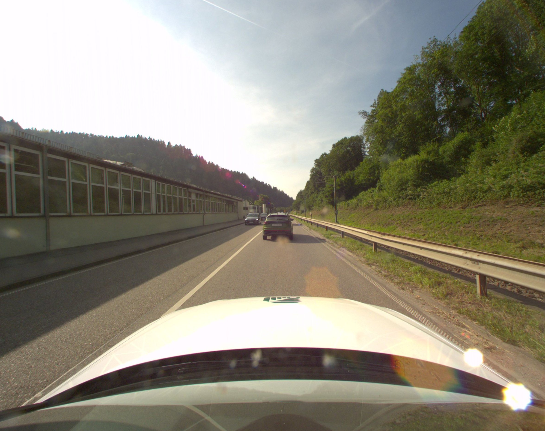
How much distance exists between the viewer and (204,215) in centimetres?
2624

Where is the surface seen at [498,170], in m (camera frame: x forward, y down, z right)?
(17.92, -3.69, 18.70)

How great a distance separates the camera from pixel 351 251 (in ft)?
26.7

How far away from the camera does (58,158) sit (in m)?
9.34

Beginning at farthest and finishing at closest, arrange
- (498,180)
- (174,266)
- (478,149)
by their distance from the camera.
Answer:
(478,149) > (498,180) > (174,266)

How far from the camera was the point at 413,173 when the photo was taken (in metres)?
24.4

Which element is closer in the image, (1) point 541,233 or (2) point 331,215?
(1) point 541,233

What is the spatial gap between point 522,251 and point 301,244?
9349 mm

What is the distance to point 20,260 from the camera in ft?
24.2

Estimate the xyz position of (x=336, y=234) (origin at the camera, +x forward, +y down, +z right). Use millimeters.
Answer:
(12760, 1084, 3713)

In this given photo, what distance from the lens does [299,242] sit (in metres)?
11.4

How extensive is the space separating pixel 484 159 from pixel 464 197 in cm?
759

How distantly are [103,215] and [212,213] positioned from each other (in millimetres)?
17642

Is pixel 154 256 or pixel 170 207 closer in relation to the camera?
pixel 154 256

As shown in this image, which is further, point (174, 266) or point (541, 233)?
point (541, 233)

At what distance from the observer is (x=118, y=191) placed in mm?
12655

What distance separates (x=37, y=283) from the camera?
5.30 meters

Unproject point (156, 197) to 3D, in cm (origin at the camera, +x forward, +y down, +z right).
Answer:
(1642, -128, -836)

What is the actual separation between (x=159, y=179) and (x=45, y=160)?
8248 mm

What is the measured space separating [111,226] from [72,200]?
2547mm

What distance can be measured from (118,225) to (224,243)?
20.7ft

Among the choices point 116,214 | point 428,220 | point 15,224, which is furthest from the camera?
point 428,220

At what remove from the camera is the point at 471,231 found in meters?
12.8
